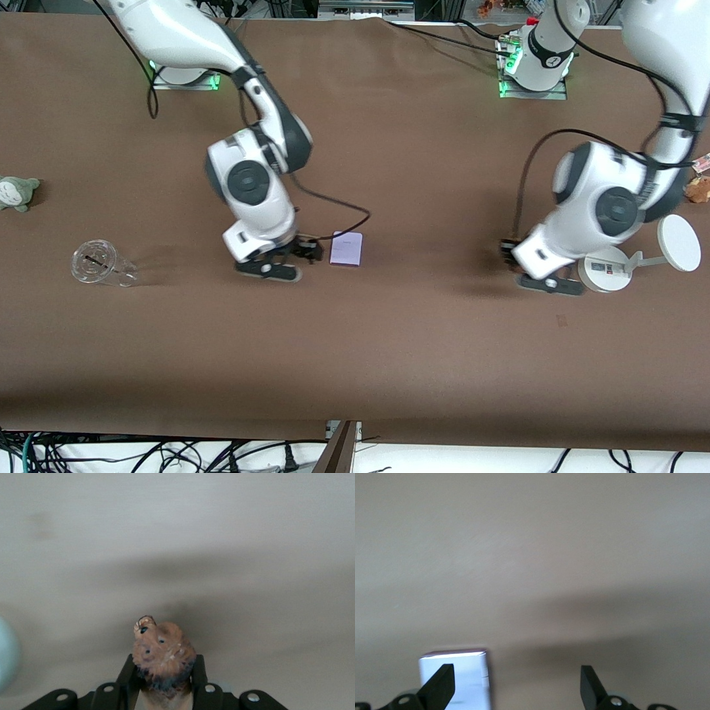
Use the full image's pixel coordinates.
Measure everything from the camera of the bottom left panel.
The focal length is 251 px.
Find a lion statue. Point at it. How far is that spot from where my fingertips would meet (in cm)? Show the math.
Where the fingertips would meet: at (165, 669), depth ≈ 16.4 cm
Lion statue: at (163, 657), depth ≈ 12.6 cm
Forward = object depth - fingertip depth = 12.6 - 16.4 = -3.8 cm
Right of the fingertips ≈ 0.2 cm
Down from the fingertips ≈ -2.0 cm
Straight-line distance = sqrt(forward^2 + right^2 + down^2) = sqrt((-3.8)^2 + 0.2^2 + (-2.0)^2) = 4.3 cm
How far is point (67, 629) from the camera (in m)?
0.287
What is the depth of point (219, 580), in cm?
28.6
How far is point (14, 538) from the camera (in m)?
0.266
